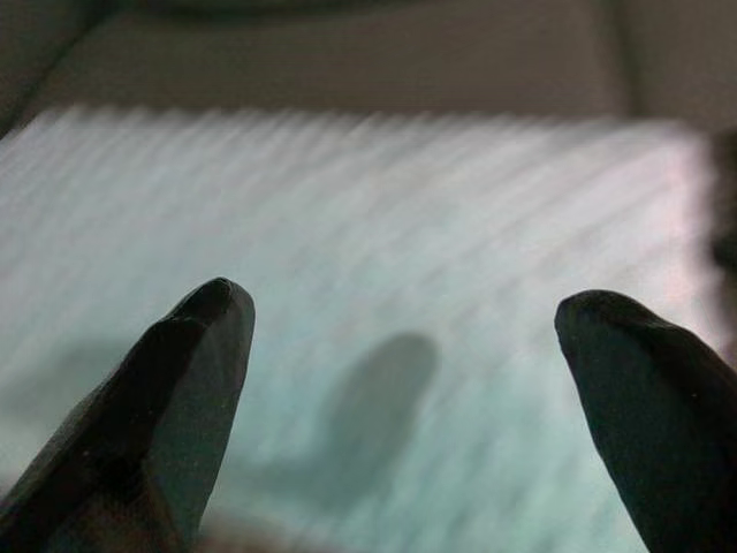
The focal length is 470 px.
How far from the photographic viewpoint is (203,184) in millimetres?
190

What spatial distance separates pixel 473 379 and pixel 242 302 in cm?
7.9

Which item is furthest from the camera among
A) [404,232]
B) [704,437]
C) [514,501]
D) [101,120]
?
[101,120]

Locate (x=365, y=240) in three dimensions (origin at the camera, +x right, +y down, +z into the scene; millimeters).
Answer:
(-3, -12, 168)

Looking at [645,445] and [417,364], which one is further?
[417,364]

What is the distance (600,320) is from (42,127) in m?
0.281

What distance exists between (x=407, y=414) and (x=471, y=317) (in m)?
0.037

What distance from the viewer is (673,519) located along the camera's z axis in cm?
6.9

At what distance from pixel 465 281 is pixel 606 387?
0.232 ft

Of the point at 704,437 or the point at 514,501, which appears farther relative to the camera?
the point at 514,501

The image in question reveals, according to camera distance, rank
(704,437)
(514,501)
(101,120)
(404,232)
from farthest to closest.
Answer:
(101,120), (404,232), (514,501), (704,437)

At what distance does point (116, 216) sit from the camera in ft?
0.638

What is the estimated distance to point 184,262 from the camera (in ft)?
0.577

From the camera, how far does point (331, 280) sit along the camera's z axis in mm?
164

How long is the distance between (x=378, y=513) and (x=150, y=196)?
152 millimetres

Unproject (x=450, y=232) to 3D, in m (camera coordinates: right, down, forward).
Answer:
(0.027, -0.014, 0.161)

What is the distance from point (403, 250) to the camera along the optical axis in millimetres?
163

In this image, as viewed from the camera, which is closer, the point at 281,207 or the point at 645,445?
the point at 645,445

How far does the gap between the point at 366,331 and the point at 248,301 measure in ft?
0.191

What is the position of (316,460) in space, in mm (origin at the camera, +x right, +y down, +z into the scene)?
(-19, 62, 155)

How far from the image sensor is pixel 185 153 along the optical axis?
0.203m

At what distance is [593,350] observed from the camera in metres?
0.091

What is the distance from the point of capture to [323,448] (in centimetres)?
15.4
